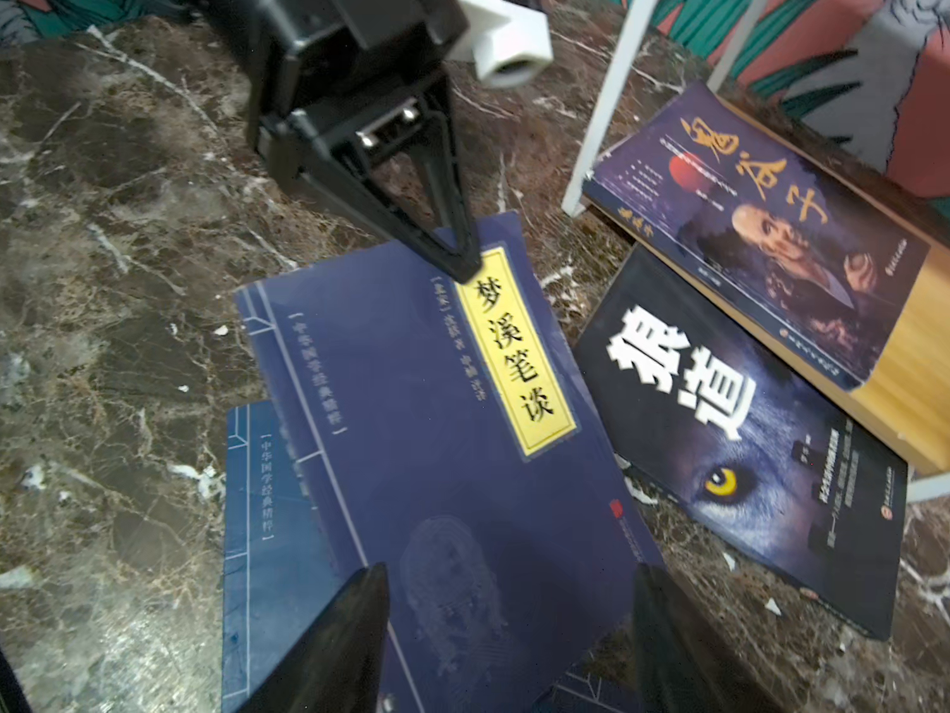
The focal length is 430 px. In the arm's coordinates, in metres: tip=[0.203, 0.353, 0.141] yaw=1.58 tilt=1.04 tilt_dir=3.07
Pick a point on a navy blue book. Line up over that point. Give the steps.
Navy blue book: at (450, 445)
Spot straight below the gripper: (473, 612)
Offset right in the picture ≈ -0.013 m
Offset up in the picture ≈ 0.054 m
Picture right, in the arm's axes = (cos(yaw), sin(yaw)) = (cos(1.58), sin(1.58)) = (-0.009, 1.000)
Picture up, in the arm's axes = (-sin(yaw), cos(yaw)) = (-1.000, -0.009)
Move = offset right × picture right + offset up × picture up = -0.013 × (-0.009, 1.000) + 0.054 × (-1.000, -0.009) = (-0.054, -0.013) m
New position = tip + move = (0.203, 0.353) + (-0.054, -0.013) = (0.149, 0.340) m
Distance to move = √((-0.054)² + (-0.013)²) = 0.056 m
Already lined up (within 0.02 m)? 0.056 ≥ 0.02, so no
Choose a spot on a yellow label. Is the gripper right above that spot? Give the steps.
Yellow label: at (509, 342)
Spot straight below the gripper: (473, 612)
Offset right in the picture ≈ 0.012 m
Offset up in the picture ≈ 0.102 m
Picture right, in the arm's axes = (cos(yaw), sin(yaw)) = (cos(1.58), sin(1.58)) = (-0.009, 1.000)
Picture up, in the arm's axes = (-sin(yaw), cos(yaw)) = (-1.000, -0.009)
Move = offset right × picture right + offset up × picture up = 0.012 × (-0.009, 1.000) + 0.102 × (-1.000, -0.009) = (-0.102, 0.011) m
New position = tip + move = (0.203, 0.353) + (-0.102, 0.011) = (0.101, 0.364) m
Distance to move = √((-0.102)² + 0.011²) = 0.103 m
Lined up (within 0.02 m)? 0.103 ≥ 0.02, so no
